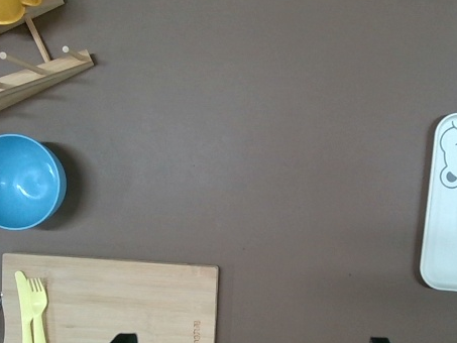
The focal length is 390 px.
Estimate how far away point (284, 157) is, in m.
0.593
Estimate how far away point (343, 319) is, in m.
0.604
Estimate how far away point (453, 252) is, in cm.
59.4
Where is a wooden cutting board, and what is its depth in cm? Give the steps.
Pixel: (101, 298)
Endpoints: (4, 329), (214, 342)
Size in the image = sqrt((214 - 4)**2 + (342 - 329)**2) = 210 px
True size ~ 32.5 cm
Depth = focal length * true size / size in the image = 390 * 32.5 / 210 = 60.4 cm
